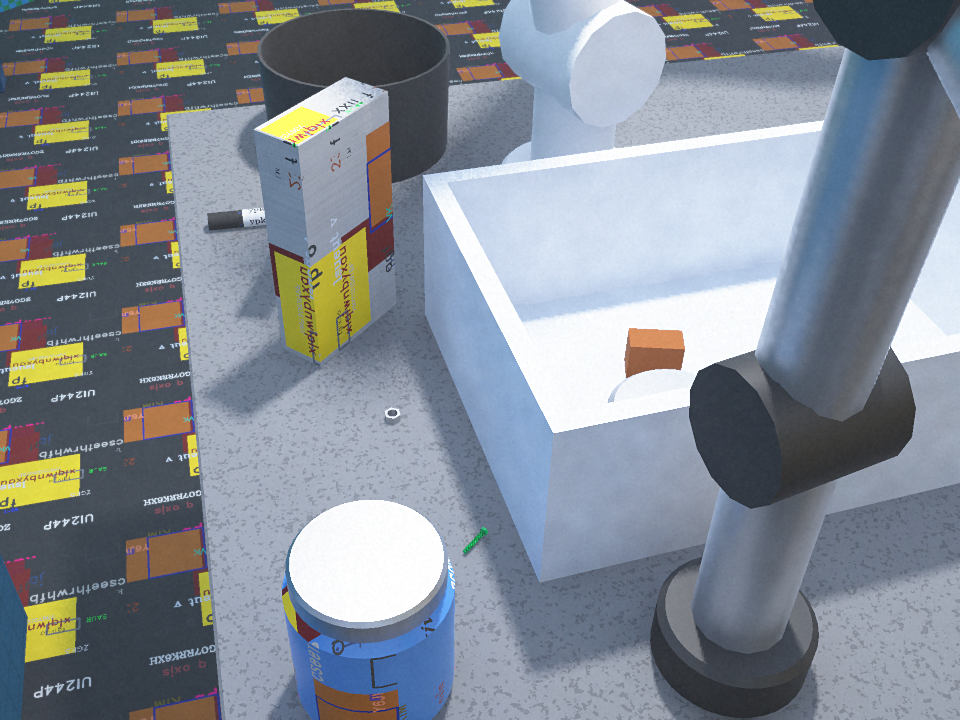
The direct distance between the box located at <329, 216> and the jar located at <370, 613> works out to thirty centimetres.
The distance from the camera to the jar located at <370, 613> is forty-six centimetres.
The box located at <329, 216> is at a depth of sixty-eight centimetres.
In the real scene, point <848, 273> and point <657, 685> are separated by twenty-seven centimetres, point to point.
The camera's distance to the block located at <653, 350> comes out to seventy-two centimetres.
From where the picture was taken, the battery located at <236, 219> is about eighty-six centimetres away.
